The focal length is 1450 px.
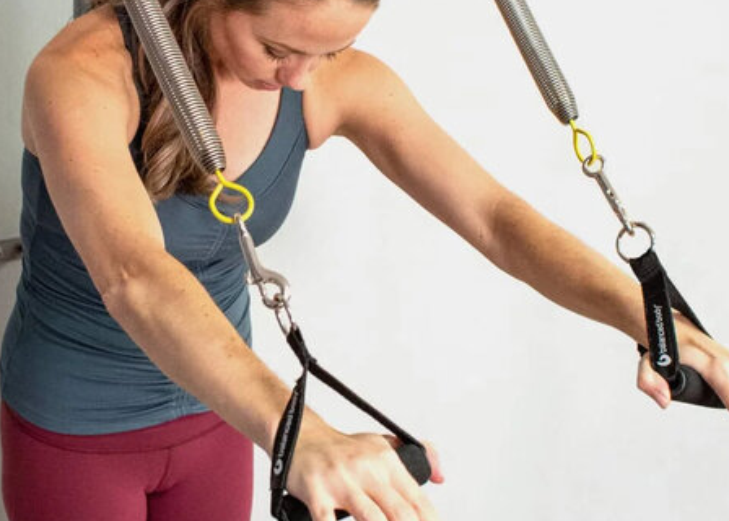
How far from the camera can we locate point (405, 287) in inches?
91.4

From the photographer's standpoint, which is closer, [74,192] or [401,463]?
[401,463]

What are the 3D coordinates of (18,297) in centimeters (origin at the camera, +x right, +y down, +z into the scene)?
(-43, 5, 177)

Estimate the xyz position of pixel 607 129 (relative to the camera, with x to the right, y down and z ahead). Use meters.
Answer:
(0.41, -0.22, 2.49)

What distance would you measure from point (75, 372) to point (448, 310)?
2.77ft

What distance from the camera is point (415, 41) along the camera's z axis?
86.9 inches

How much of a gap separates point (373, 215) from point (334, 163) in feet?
0.38

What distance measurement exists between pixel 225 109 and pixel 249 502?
0.56 meters

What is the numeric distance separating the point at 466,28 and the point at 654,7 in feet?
1.33

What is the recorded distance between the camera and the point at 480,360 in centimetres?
246

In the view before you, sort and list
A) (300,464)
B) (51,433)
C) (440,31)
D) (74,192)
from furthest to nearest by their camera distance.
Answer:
1. (440,31)
2. (51,433)
3. (74,192)
4. (300,464)

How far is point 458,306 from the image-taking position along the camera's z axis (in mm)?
2394

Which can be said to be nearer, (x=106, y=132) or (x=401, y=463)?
(x=401, y=463)

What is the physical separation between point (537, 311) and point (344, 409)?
1.34ft

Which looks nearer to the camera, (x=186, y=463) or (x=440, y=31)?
(x=186, y=463)

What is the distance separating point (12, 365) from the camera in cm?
174

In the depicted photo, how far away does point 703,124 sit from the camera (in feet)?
8.55

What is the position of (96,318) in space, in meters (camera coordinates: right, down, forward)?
(-0.31, 0.07, 1.67)

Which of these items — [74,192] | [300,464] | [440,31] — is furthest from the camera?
[440,31]

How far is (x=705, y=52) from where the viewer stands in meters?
2.56

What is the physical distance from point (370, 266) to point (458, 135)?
0.25 m

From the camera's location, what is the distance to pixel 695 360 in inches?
55.8

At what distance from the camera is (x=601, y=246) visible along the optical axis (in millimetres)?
2521
